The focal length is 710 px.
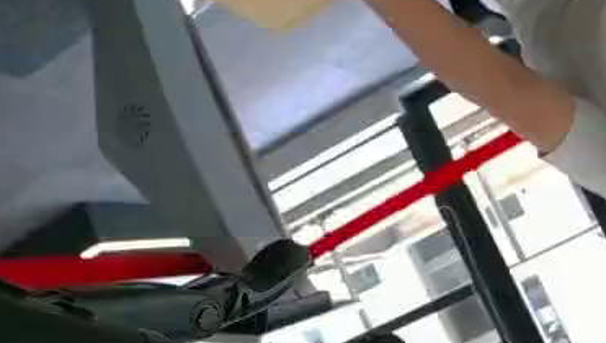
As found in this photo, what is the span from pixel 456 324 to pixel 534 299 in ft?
1.642

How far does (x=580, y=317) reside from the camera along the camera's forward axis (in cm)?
353.6

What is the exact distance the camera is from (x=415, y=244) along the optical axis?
4.123m

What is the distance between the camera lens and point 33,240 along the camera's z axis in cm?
363.1

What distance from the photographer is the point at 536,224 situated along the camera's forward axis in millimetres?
3692

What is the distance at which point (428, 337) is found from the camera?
402.1 cm

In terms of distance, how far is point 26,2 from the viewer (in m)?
1.897

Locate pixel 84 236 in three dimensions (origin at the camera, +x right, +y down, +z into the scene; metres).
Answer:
(-1.046, 0.314, 3.520)

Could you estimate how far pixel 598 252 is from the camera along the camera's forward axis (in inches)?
139.03

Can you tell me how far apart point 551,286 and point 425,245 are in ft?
2.548

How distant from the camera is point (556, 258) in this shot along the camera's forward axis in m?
3.622

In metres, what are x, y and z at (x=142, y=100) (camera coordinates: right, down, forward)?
(-0.335, -0.150, 1.545)

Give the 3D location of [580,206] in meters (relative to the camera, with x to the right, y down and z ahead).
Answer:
(1.461, 0.184, 3.589)

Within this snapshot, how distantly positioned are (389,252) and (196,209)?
9.353ft

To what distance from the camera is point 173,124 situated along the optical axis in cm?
150.6
